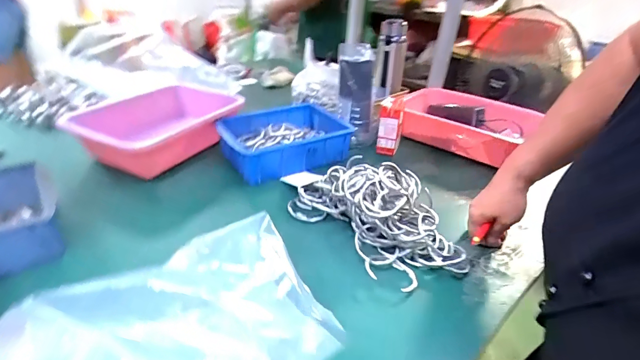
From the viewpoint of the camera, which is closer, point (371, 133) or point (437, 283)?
point (437, 283)

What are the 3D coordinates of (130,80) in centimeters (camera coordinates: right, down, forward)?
(-54.7, -28.9, 98.7)

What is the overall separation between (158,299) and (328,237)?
264 millimetres

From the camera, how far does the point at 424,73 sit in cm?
200.6

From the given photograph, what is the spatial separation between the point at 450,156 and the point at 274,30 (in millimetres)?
1310

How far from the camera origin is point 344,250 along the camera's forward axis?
49.3 cm

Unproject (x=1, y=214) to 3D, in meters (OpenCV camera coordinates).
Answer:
(-0.456, 0.050, 0.489)

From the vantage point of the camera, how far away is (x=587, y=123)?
1.354 ft

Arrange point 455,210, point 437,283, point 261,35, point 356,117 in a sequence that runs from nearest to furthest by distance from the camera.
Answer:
point 437,283, point 455,210, point 356,117, point 261,35

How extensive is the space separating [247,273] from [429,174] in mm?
489

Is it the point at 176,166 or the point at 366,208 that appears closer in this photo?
the point at 366,208

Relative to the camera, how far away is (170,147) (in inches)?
23.72

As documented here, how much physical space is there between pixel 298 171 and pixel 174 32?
1.82m

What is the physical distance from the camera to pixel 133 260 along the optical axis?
1.606 feet

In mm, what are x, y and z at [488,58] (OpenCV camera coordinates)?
(612, -443, 1240)

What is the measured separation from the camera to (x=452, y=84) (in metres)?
1.25

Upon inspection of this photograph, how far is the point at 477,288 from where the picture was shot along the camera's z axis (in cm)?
43.8

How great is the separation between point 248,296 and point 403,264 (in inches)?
9.37

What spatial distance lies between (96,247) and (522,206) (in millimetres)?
605

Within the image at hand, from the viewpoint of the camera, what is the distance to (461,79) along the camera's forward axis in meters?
1.25

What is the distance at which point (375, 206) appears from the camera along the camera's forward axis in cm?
45.6

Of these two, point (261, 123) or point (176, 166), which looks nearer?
point (176, 166)

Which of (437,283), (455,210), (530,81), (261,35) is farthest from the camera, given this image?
(261,35)
